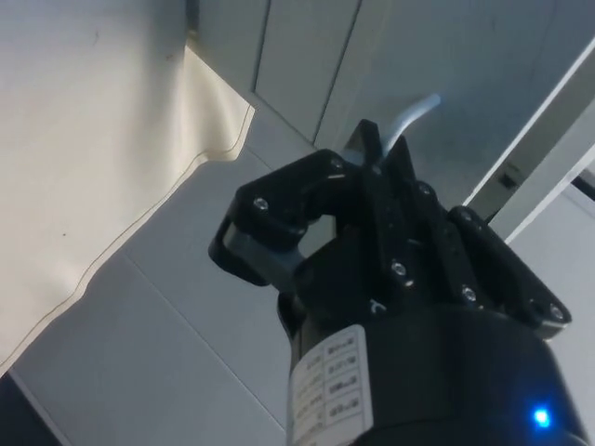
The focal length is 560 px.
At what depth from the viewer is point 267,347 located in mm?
1288

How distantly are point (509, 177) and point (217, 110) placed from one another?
1.217ft

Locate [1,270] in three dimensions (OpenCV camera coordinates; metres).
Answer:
(-0.306, 0.039, 0.586)

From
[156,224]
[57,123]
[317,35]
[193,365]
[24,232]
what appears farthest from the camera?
[156,224]

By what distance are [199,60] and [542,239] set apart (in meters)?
0.889

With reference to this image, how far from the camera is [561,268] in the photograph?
1165 mm

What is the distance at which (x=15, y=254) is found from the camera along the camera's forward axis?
0.583m

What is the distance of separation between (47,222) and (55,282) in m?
0.110

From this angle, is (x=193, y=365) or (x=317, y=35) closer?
(x=317, y=35)

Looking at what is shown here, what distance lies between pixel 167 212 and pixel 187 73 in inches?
34.88

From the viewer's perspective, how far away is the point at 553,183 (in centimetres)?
34.3

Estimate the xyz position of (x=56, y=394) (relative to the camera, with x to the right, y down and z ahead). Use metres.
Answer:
(-0.586, 0.389, 1.376)

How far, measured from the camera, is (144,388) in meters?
1.329

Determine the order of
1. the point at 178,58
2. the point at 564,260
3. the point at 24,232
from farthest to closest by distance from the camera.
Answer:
the point at 564,260 → the point at 24,232 → the point at 178,58

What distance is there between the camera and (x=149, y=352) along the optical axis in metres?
1.346

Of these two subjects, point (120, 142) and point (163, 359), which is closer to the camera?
point (120, 142)

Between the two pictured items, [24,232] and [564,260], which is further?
[564,260]

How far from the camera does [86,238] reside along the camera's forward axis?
65.6 cm

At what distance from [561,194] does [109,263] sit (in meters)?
1.059

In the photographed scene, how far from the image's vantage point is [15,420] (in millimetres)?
1385

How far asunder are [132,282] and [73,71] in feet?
3.222

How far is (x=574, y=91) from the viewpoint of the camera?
0.305 metres

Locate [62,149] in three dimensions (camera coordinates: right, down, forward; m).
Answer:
(-0.219, -0.078, 0.527)
